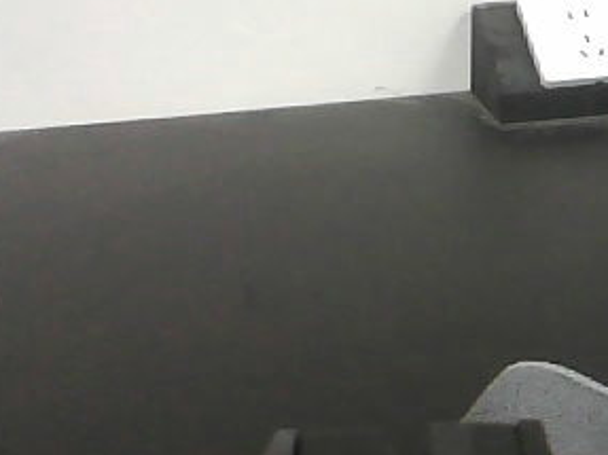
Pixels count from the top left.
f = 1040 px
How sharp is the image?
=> It is rather soft and grainy, with little fine detail.
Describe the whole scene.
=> A broad, dark, mostly empty surface fills most of the view, with a plain white area behind it. A dark block holding a white panel with small slots sits in the upper right corner. At the bottom edge there are dark gripper parts and a rounded grey shape.
What is the distance between the black worktop at pixel <68, 331> and the surface at <382, 324>, measured point to point? A rough figure will do.
=> 148 mm
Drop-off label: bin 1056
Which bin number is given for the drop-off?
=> Bin 1056
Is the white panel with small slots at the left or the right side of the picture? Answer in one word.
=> Right
